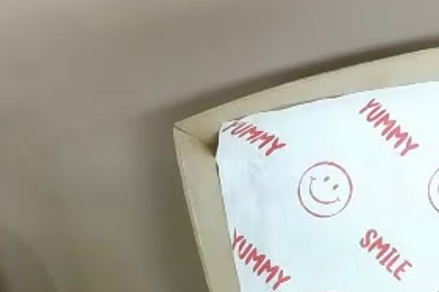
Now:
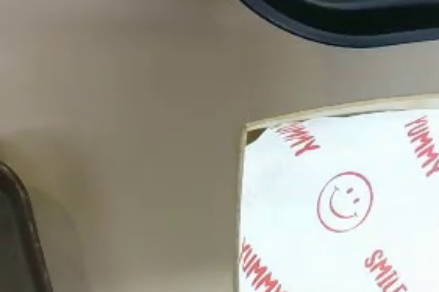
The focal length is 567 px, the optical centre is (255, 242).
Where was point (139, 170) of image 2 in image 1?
[151, 155]
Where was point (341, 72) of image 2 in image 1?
out of view
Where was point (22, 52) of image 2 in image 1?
out of view
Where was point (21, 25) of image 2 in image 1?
out of view
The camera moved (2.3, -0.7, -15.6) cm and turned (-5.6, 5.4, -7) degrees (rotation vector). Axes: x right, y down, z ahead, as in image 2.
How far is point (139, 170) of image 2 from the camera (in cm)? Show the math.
Match in image 1: (151, 155)
Lens distortion: small
Corrected for the turn = (151, 155) rotated by (5.6, -5.4, 7) degrees = (107, 79)
Disparity in y = 79 − 170 = -91 px
Pixels from centre = 79 − 242 = -163 px
Depth = (focal length × move down − pixels from centre × move ahead) / disparity = (567 × (-0.7) − (-163) × (-15.6)) / (-91) = (-396.9 − 2542.8) / (-91) = -2939.7 / (-91) = 32.3 cm
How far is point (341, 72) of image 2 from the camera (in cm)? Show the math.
Match in image 1: out of view, so can't triangulate
Depth by eye ≈ 32.4 cm
